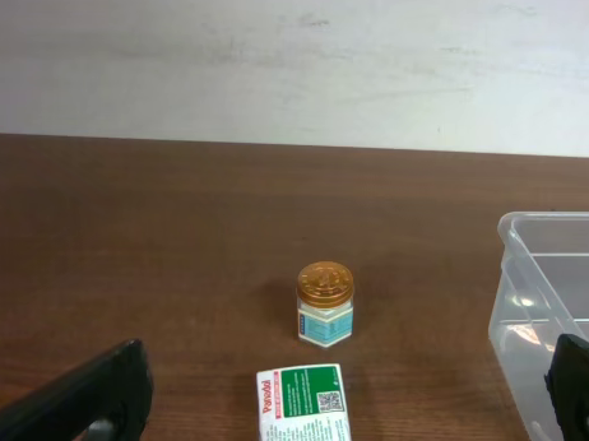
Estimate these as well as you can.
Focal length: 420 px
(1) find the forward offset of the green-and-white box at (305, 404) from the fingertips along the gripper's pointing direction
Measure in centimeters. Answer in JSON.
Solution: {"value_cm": 8.9}
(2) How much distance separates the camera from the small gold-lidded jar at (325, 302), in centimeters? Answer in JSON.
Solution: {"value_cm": 27.7}
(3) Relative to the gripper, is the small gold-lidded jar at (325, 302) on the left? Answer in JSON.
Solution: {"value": true}
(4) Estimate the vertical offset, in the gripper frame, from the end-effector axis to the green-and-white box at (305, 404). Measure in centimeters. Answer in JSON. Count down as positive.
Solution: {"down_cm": 12.6}
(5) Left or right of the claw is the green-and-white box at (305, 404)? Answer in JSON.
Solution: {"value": "left"}
